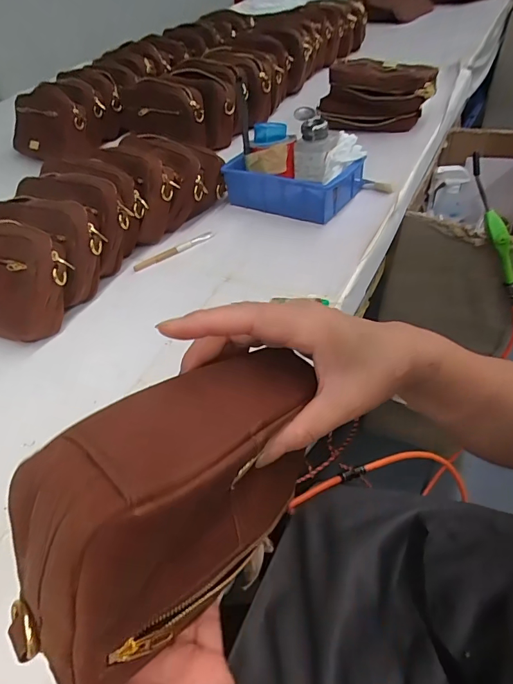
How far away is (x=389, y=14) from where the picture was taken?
189.6cm

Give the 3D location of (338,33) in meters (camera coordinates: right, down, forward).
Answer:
(0.232, -0.874, 1.238)

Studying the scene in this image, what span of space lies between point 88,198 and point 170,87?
418 mm

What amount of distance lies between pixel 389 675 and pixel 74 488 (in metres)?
0.410

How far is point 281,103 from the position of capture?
1.202 meters

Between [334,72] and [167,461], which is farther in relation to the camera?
[334,72]

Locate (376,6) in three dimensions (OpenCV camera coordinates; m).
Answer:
(0.499, -1.399, 1.823)

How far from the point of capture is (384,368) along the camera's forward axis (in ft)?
0.833

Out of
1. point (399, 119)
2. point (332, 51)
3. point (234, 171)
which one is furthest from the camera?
point (332, 51)

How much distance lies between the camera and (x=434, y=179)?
1.018m

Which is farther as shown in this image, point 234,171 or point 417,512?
point 234,171

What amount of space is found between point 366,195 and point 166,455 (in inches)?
24.97

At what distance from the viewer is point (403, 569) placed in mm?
465

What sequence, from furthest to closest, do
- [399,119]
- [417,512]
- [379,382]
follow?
[399,119]
[417,512]
[379,382]

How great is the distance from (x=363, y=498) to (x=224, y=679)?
0.337 meters

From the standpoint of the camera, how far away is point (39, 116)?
0.935 meters

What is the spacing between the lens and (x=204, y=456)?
192 mm

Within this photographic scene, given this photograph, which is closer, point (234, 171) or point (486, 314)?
point (234, 171)

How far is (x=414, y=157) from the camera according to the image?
99.9 cm

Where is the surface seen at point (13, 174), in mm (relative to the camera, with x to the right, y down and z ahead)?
(-585, -403, 1054)

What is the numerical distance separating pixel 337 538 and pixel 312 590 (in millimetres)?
65

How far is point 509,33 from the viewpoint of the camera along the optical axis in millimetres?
1983

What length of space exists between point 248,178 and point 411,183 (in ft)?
0.916
